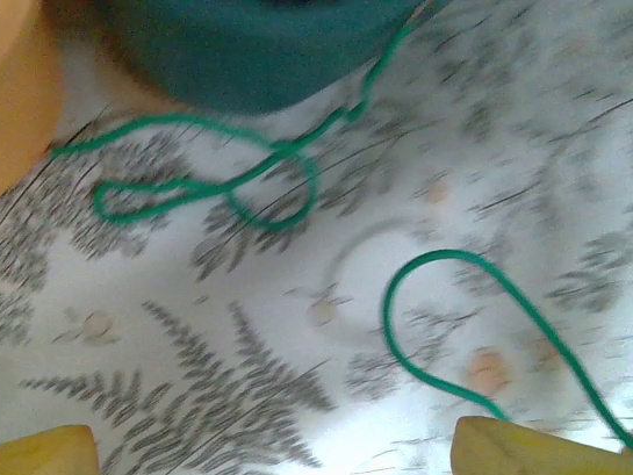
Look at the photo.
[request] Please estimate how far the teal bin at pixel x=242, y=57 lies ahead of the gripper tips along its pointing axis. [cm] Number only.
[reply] 4.7
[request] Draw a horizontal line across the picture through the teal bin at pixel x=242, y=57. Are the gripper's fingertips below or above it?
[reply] below
